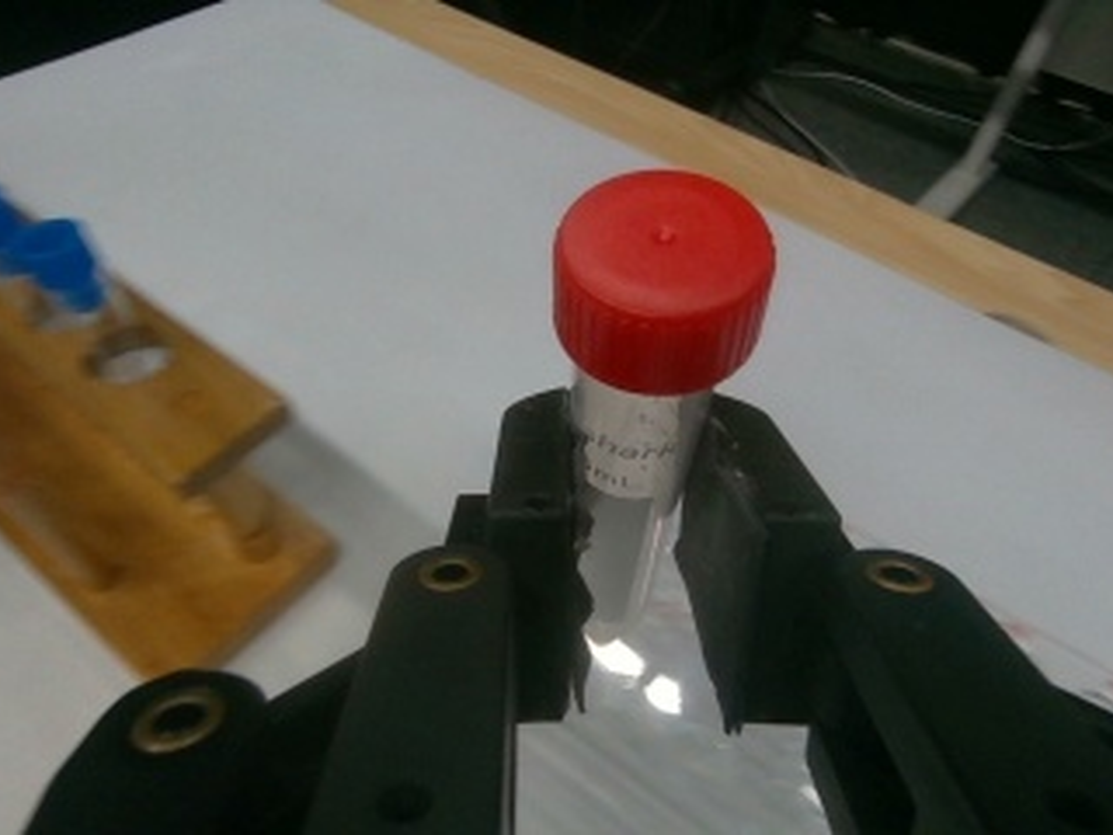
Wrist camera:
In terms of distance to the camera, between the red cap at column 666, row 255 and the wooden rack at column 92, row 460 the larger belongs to the wooden rack.
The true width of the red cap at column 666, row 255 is 0.8in.
